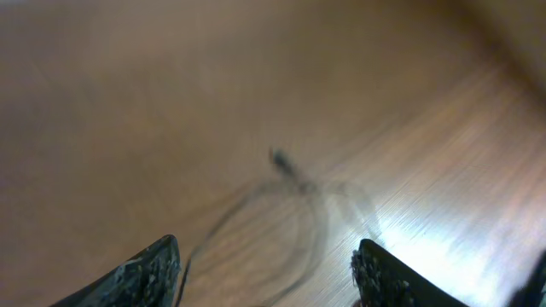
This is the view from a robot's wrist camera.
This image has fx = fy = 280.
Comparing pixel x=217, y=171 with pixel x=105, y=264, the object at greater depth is pixel x=217, y=171.
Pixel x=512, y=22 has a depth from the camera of 64.7 cm.
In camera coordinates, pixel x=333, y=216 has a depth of 36.3 cm.
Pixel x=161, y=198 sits 30.4 cm from the camera.
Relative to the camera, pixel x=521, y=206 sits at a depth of 48.5 cm.
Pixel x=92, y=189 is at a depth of 28.5 cm.
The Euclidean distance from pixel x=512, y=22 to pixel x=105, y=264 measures 92.0 cm.
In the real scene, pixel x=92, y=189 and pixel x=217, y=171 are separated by 13.0 cm, point to point.
